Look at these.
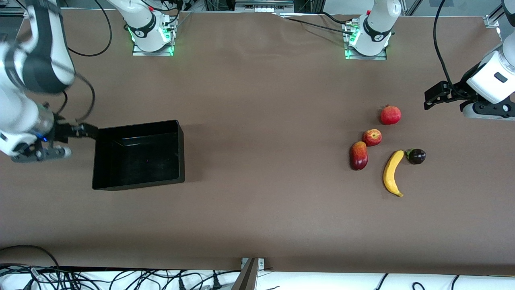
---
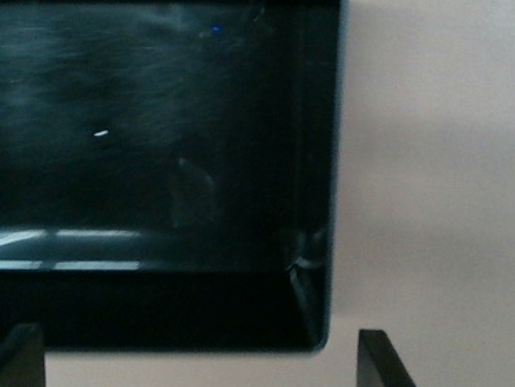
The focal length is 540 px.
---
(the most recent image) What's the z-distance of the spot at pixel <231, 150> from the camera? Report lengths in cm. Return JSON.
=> {"value_cm": 41.1}
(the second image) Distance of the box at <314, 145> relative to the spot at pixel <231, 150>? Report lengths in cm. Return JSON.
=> {"value_cm": 7.1}
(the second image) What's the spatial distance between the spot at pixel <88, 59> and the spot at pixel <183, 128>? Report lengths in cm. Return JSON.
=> {"value_cm": 8.7}
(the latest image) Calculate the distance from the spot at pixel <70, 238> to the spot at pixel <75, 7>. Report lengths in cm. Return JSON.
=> {"value_cm": 18.0}
